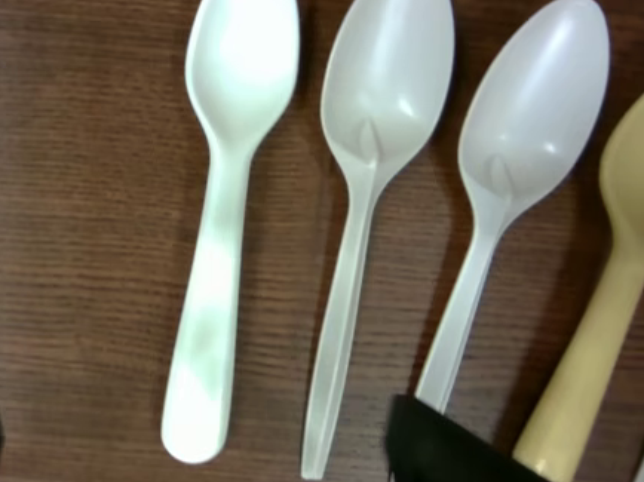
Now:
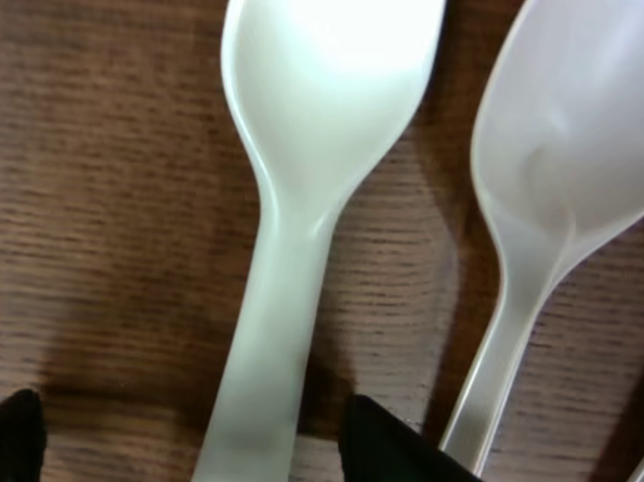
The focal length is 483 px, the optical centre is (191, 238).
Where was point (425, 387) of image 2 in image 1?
[318, 265]
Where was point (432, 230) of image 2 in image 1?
[312, 169]
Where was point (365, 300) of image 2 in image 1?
[278, 212]
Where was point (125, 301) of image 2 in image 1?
[135, 219]
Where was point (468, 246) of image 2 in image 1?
[333, 177]
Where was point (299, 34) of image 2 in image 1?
[225, 61]
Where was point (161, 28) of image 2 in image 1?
[152, 61]
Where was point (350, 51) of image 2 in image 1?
[252, 68]
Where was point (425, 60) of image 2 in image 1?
[292, 72]
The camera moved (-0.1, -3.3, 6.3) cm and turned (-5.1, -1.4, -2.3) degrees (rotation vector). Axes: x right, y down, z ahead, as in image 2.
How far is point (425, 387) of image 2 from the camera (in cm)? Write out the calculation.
In image 1: (318, 265)
Lens distortion: small
With the camera's turn undone = (318, 265) rotated by (5.1, 1.4, 2.3) degrees = (330, 227)
Shift in y = 227 - 387 = -160 px
Pixels from centre = 227 - 238 = -11 px
Depth = (focal length * move down - pixels from centre * move ahead) / shift = (483 * (-3.3) - (-11) * 6.3) / (-160) = (-1593.9 - (-69.3)) / (-160) = -1524.6 / (-160) = 9.5 cm
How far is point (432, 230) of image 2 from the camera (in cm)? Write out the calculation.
In image 1: (312, 169)
Lens distortion: small
With the camera's turn undone = (312, 169) rotated by (5.1, 1.4, 2.3) degrees = (330, 129)
Shift in x = 330 - 432 = -102 px
Pixels from centre = 330 - 191 = 139 px
Depth = (focal length * move right - pixels from centre * move ahead) / shift = (483 * (-0.1) - 139 * 6.3) / (-102) = (-48.3 - 875.7) / (-102) = -924 / (-102) = 9.1 cm
